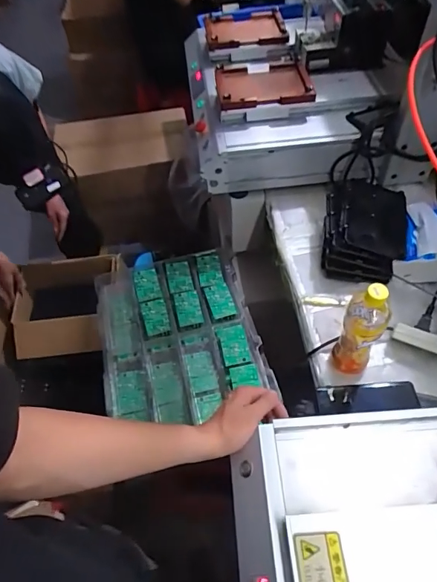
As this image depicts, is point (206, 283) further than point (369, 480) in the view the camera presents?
Yes

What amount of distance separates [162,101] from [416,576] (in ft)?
5.994

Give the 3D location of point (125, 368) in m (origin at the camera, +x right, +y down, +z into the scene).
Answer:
(-0.216, 0.181, 0.982)

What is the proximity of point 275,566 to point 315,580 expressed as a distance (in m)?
0.050

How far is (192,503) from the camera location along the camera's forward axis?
1.218 m

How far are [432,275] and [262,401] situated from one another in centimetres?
47.9

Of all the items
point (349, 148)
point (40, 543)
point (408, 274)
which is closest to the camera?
point (40, 543)

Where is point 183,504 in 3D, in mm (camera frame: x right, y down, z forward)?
(-100, 618, 1219)

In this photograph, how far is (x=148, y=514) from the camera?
47.92 inches

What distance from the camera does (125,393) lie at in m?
0.960

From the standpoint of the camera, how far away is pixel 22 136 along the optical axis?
0.750m

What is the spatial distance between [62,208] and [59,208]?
1.1 cm

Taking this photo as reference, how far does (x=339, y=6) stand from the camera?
1.013 metres

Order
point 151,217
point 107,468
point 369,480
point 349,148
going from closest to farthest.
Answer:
1. point 107,468
2. point 369,480
3. point 349,148
4. point 151,217

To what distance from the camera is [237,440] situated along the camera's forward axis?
54.9cm

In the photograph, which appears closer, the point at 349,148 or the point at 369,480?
the point at 369,480

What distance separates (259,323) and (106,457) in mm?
728

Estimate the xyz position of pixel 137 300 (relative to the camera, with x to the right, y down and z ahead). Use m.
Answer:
(-0.204, 0.023, 1.065)

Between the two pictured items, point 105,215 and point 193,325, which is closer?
point 193,325

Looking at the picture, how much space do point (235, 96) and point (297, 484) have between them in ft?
2.878

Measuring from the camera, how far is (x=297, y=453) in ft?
1.769

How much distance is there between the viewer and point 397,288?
87.3cm

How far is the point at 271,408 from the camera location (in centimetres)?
58.4
